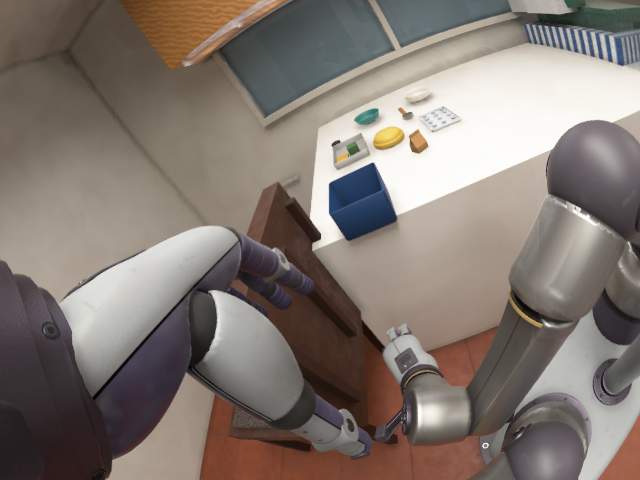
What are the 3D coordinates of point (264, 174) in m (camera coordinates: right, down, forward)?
(-0.452, -0.533, 2.198)

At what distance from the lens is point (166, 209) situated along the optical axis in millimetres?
2109

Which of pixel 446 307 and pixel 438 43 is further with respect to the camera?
pixel 438 43

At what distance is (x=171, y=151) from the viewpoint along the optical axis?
2.043 metres

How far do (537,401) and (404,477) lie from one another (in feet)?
3.217

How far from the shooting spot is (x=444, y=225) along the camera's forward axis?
781 millimetres

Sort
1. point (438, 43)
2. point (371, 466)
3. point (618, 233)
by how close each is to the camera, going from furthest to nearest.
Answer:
point (438, 43), point (371, 466), point (618, 233)

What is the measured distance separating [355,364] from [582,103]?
125.5cm

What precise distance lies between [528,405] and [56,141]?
2.541 m

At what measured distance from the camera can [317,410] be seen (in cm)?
9.9

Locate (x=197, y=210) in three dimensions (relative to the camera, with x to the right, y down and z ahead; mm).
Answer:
(-1149, -277, 2434)

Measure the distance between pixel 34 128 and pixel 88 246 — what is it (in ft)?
3.140

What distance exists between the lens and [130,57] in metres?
1.484

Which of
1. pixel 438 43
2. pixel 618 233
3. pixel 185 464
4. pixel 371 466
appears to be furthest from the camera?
pixel 438 43

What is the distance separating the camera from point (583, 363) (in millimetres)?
311

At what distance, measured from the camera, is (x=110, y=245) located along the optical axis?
1507mm

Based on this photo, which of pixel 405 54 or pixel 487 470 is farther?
pixel 405 54

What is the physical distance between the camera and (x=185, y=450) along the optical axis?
1.330 m

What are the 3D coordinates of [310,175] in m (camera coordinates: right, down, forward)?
(-0.076, -0.518, 2.199)

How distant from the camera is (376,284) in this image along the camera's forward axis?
3.130ft

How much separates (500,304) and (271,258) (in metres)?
1.250

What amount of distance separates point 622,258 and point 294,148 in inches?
80.63
